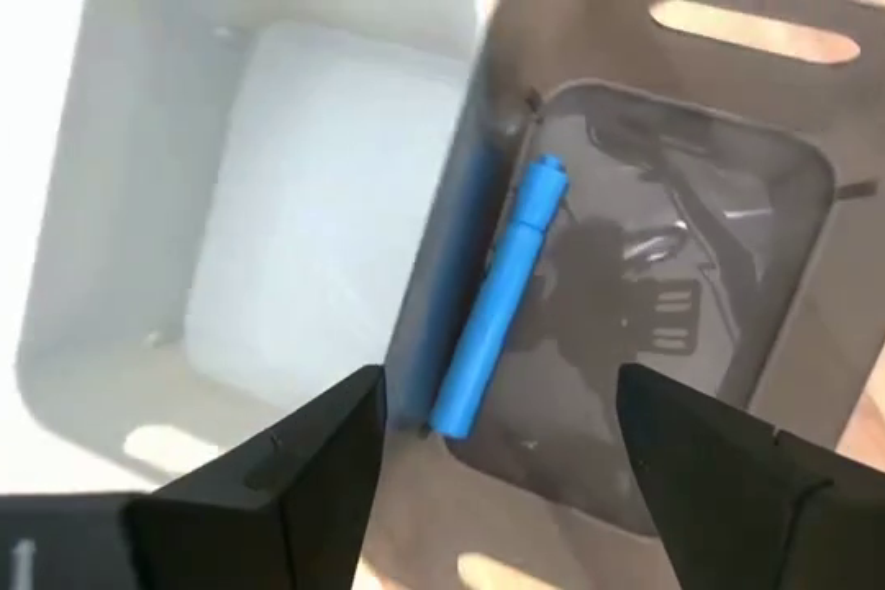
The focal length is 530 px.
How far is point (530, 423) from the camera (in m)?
0.235
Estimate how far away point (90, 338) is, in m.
0.222
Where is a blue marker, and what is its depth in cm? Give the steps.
Location: (543, 187)
Edge pixels: (444, 435), (555, 156)
Size in the image = sqrt((555 - 444)^2 + (435 - 156)^2) = 300 px
Actual size: about 12.3 cm
Depth = focal length * actual size / size in the image = 530 * 12.3 / 300 = 21.7 cm
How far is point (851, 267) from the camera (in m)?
0.203
